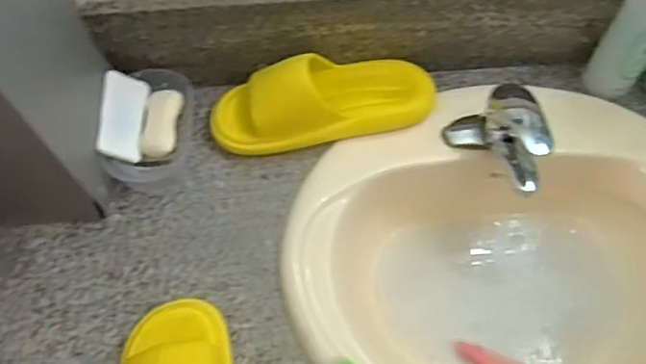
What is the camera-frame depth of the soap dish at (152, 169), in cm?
72.7
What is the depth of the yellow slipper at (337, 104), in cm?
72.6
